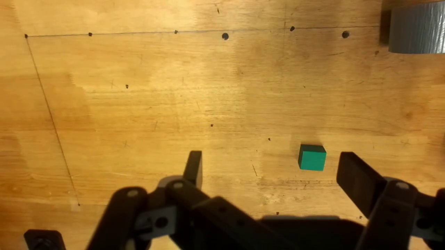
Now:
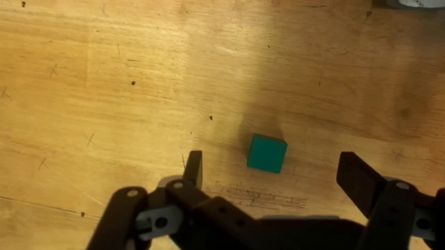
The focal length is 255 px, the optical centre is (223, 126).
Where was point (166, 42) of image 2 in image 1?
[230, 95]
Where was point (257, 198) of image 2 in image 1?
[307, 184]
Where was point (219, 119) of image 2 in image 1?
[275, 139]
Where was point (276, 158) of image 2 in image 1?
[319, 162]
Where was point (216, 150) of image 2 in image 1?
[276, 158]
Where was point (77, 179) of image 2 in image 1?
hidden
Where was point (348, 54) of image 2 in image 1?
[363, 82]
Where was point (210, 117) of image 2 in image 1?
[269, 139]
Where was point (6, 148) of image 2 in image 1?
[134, 177]
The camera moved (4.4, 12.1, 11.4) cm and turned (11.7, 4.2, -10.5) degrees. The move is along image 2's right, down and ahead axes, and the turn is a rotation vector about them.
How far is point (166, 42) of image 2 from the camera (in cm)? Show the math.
Same point in image 1: (230, 95)
Lens distortion: small
Without the rotation = (230, 95) rotated by (-11.7, -4.2, 10.5) degrees = (212, 147)
Shift in y = 147 - 42 = 105 px
Pixels from centre = 147 - 126 = 21 px
Depth = (focal length * move down - pixels from centre * move ahead) / shift = (255 * 12.1 - 21 * 11.4) / 105 = (3085.5 - 239.4) / 105 = 2846.1 / 105 = 27.1 cm
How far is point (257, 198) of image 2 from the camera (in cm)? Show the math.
Same point in image 1: (307, 184)
Lens distortion: small
Without the rotation = (307, 184) rotated by (-11.7, -4.2, 10.5) degrees = (275, 254)
Shift in y = 254 - 198 = 56 px
Pixels from centre = 254 - 126 = 128 px
Depth = (focal length * move down - pixels from centre * move ahead) / shift = (255 * 12.1 - 128 * 11.4) / 56 = (3085.5 - 1459.2) / 56 = 1626.3 / 56 = 29.0 cm
